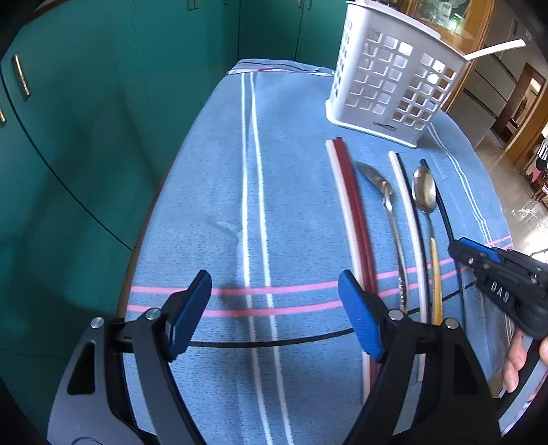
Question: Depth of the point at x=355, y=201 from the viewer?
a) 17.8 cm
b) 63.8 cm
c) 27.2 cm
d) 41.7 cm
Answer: a

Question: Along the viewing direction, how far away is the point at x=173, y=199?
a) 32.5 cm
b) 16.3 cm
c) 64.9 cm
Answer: b

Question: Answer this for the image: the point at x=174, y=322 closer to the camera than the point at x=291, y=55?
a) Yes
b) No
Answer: a

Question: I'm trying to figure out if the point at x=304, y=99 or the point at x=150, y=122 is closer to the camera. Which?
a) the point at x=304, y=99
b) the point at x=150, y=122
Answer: a

